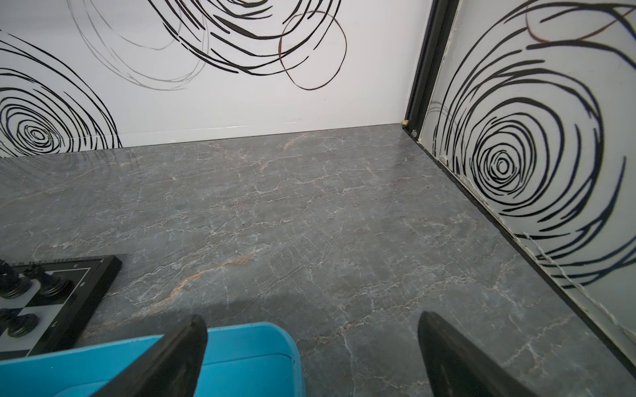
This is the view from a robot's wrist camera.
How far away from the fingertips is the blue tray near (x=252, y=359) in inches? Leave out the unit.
4.0
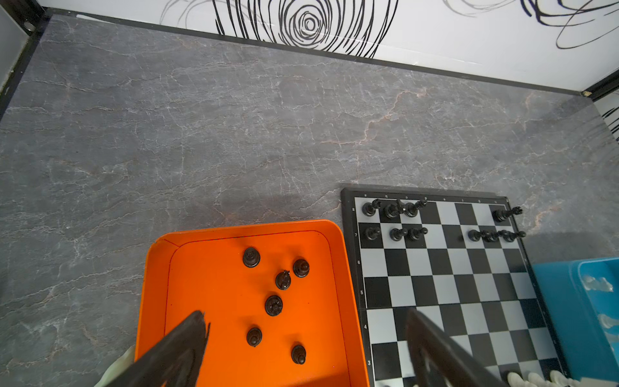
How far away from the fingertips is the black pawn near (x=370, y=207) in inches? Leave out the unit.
8.4
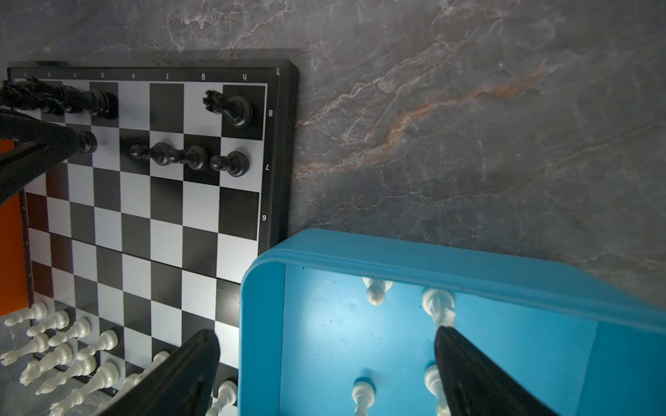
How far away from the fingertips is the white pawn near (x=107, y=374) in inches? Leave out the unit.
9.5
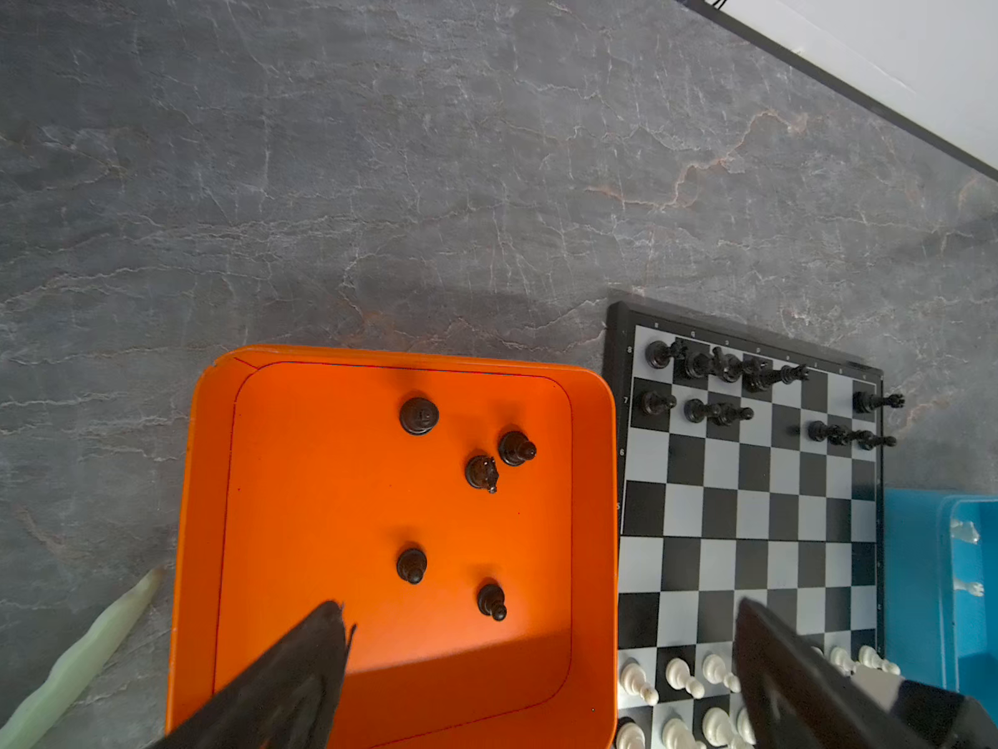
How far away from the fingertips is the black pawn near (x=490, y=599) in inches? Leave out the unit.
6.2
